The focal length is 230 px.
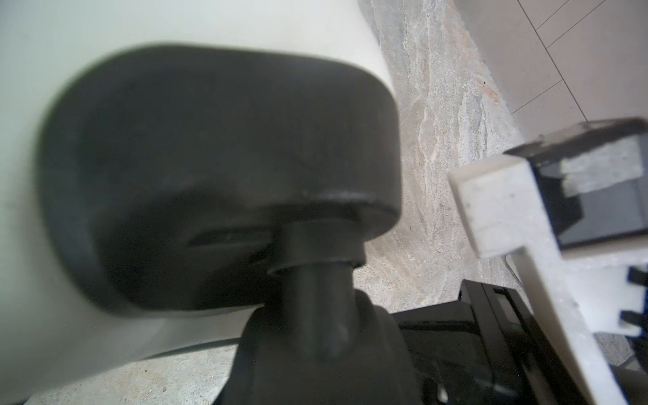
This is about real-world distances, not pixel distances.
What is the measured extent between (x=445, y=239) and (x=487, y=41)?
0.398m

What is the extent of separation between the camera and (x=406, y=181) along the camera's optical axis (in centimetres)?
33.2

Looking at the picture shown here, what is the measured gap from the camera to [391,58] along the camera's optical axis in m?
0.380

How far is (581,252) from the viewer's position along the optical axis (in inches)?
2.71

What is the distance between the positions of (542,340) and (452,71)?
0.447 metres

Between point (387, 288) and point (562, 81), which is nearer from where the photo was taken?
point (387, 288)

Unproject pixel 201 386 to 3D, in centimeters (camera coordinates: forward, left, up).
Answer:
(7.6, 3.7, -5.4)

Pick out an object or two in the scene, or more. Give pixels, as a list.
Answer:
- black wheel holder [217,176]

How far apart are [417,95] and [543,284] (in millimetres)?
376

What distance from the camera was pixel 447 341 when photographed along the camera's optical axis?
106 mm

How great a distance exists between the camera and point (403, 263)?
0.987 ft

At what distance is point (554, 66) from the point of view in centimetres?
42.3

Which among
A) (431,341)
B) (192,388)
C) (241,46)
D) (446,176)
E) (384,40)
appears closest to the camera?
(241,46)

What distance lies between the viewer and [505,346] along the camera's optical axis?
0.098 metres

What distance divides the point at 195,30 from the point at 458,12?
23.66 inches

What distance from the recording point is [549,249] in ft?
0.230

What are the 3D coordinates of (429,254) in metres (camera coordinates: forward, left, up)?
(0.311, -0.158, -0.053)
